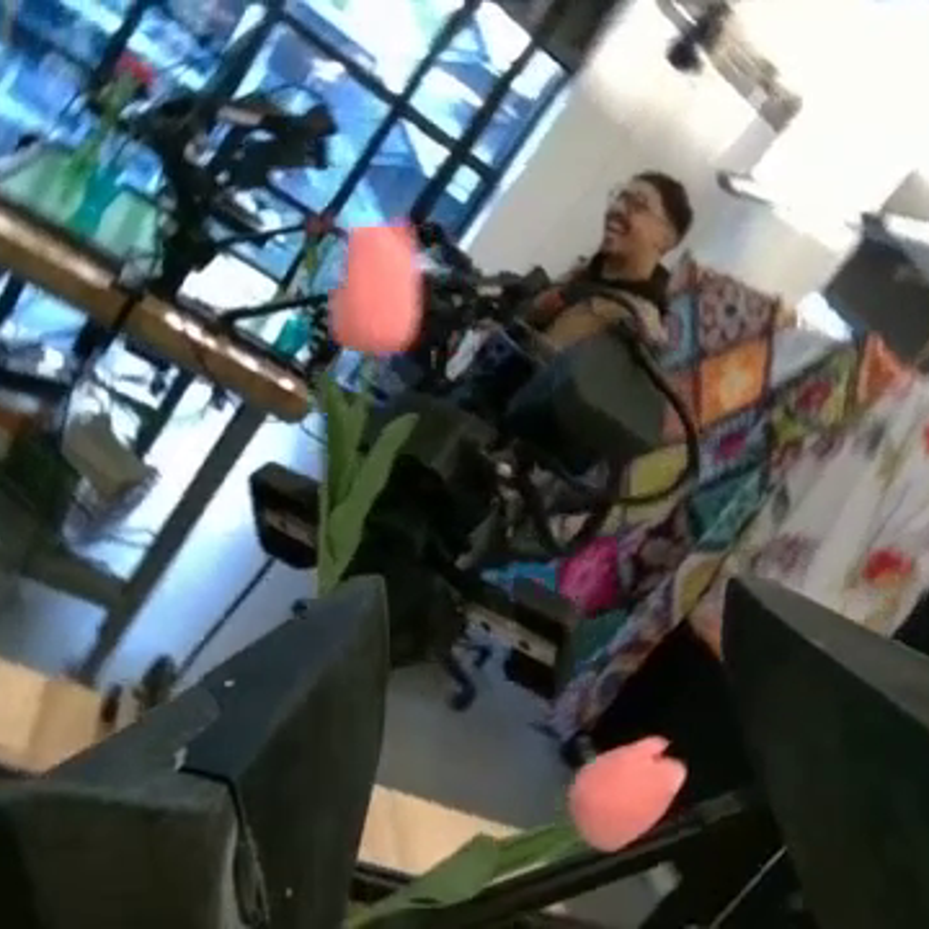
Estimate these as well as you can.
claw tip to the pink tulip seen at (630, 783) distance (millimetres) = 242
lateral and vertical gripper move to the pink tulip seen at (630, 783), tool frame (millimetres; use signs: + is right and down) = 47, 169
